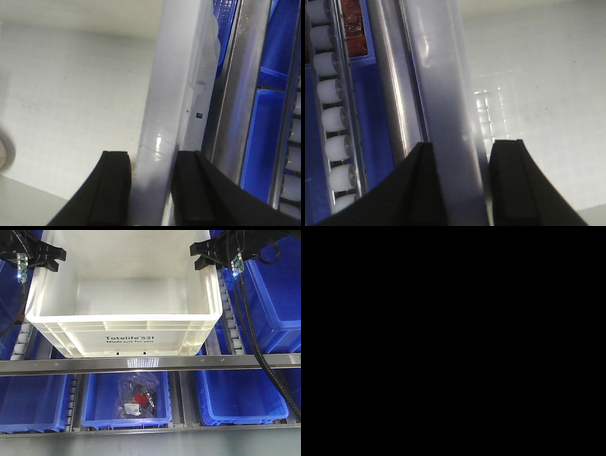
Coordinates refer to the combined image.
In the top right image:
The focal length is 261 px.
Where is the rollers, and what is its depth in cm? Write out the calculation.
Position in the image: (327, 90)
Endpoints: (317, 95), (347, 91)
Size in pixels = √((347 − 317)² + (95 − 91)²) = 30 px
Actual size ≈ 3.7 cm
Distance = focal length × actual size / size in pixels = 261 × 3.7 / 30 = 32.2 cm
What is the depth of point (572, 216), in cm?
6.8
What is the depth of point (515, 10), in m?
0.319
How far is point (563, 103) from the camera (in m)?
0.299
